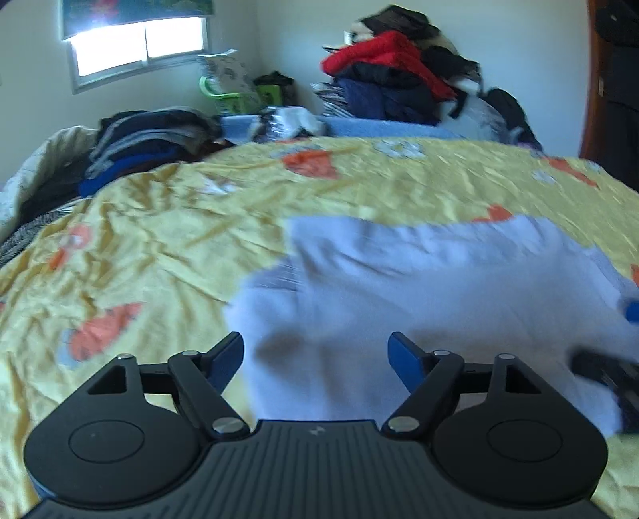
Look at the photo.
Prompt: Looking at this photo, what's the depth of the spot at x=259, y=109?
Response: 1.869 m.

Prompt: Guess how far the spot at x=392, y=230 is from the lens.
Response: 0.281 m.

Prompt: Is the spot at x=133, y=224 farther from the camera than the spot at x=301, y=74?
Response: No.

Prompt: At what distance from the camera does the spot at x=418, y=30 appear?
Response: 1.137 m.

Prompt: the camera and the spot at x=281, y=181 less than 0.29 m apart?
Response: No.

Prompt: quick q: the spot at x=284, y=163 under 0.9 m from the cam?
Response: Yes.

